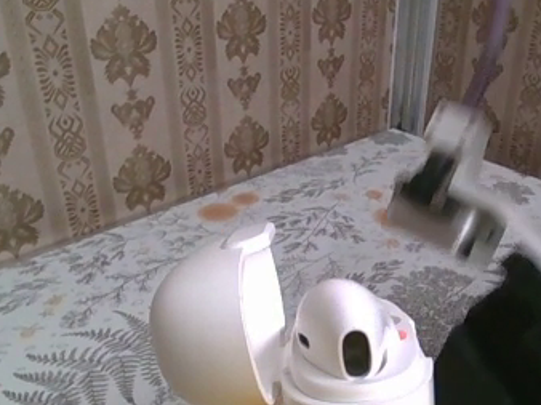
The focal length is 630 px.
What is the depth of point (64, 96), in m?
0.568
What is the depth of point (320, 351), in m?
0.079
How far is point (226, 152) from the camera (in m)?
0.734
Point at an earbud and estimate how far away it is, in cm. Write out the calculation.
Position in the image: (343, 322)
Edge pixels: (333, 377), (350, 282)
Size in pixels = √((350 - 333)² + (377 - 282)²) = 97 px
True size ≈ 1.2 cm
Distance from the camera = focal length × true size / size in pixels = 630 × 1.2 / 97 = 7.8 cm
